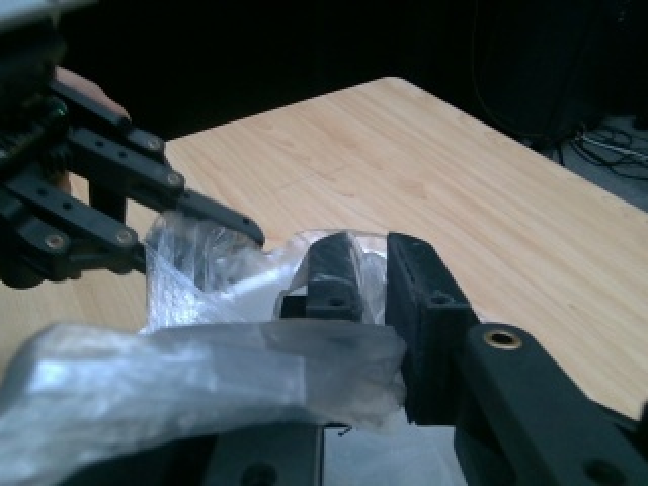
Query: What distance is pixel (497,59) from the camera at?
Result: 60 inches.
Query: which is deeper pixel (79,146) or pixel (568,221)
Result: Looks like pixel (568,221).
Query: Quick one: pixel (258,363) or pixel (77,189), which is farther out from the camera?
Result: My answer is pixel (77,189).
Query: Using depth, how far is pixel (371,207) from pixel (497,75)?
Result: roughly 54 inches
